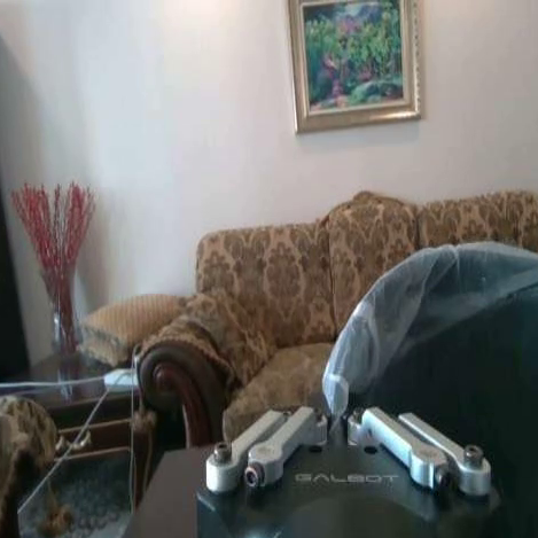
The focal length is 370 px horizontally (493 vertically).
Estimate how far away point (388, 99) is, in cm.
235.1
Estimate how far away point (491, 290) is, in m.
0.252
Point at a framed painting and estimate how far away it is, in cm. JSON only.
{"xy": [352, 46], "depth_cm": 230.0}
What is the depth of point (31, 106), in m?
2.223
